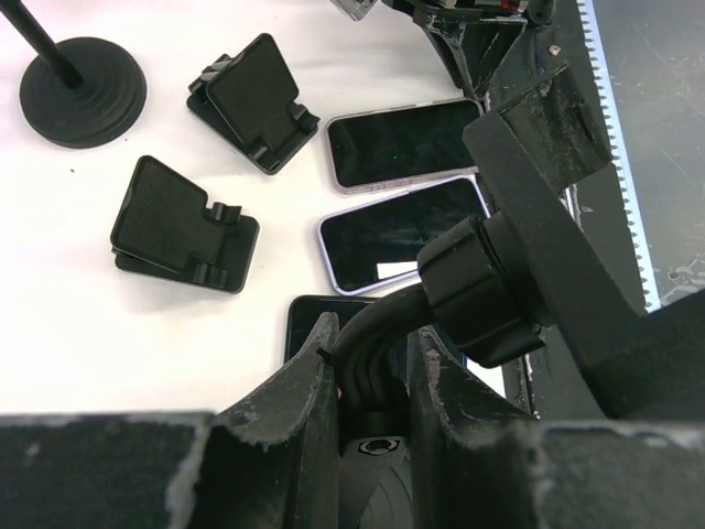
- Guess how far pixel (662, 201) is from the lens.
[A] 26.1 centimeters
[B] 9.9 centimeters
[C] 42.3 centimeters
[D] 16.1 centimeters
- C
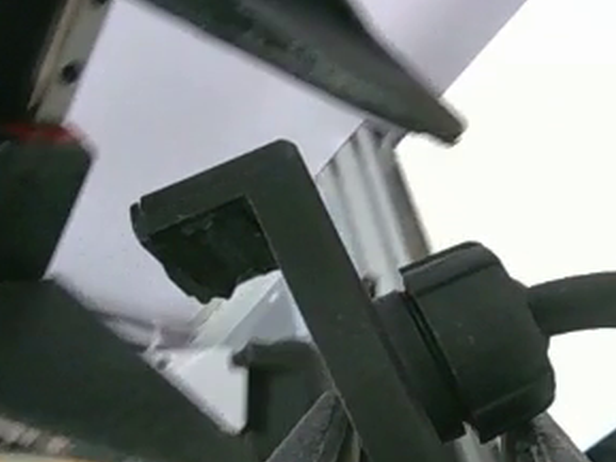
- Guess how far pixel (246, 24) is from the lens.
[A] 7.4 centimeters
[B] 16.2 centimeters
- B
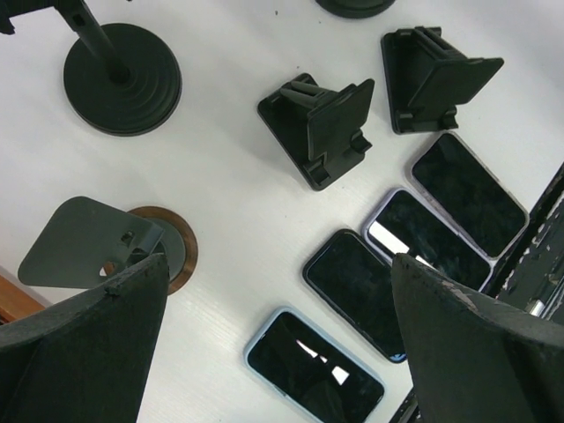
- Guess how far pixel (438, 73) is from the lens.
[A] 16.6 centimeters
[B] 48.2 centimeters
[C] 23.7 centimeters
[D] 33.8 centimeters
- D
